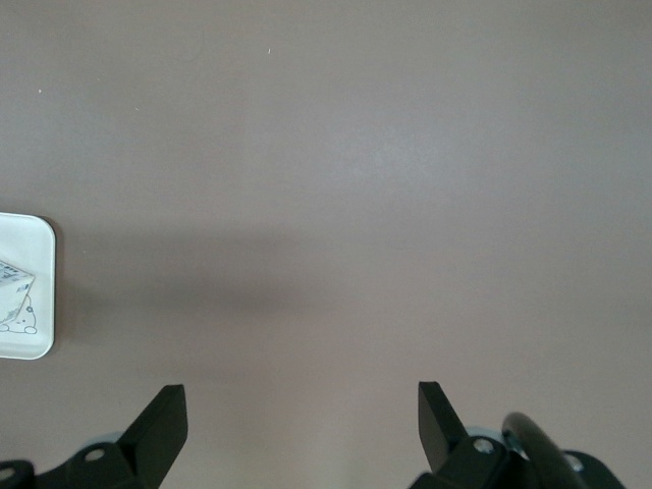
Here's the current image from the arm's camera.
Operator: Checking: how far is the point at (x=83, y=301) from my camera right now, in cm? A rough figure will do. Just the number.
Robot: 59
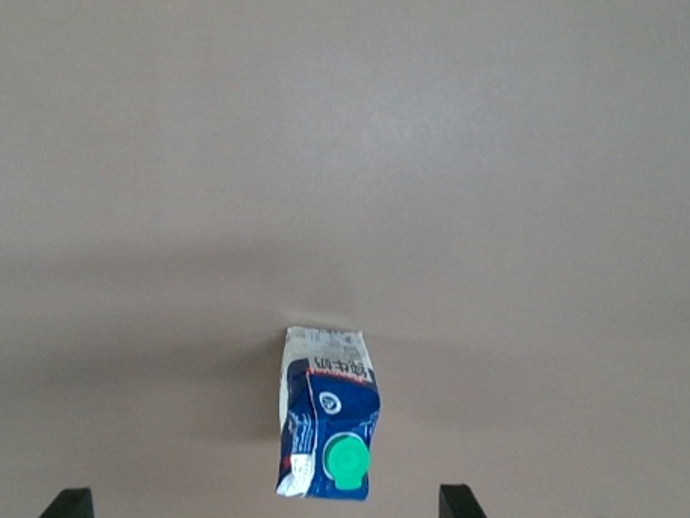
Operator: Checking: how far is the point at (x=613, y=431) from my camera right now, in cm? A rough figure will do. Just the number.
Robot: 63
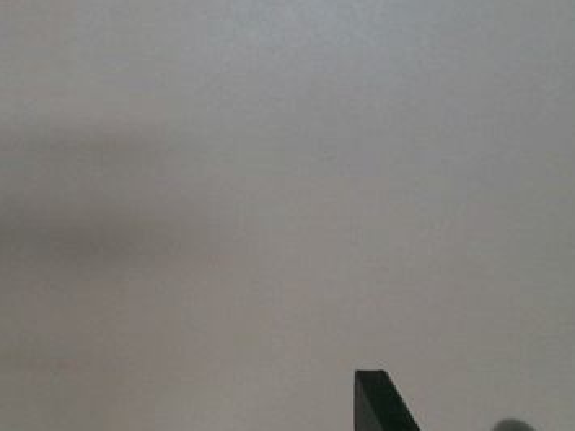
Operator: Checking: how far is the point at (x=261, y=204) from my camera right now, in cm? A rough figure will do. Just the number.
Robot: 60
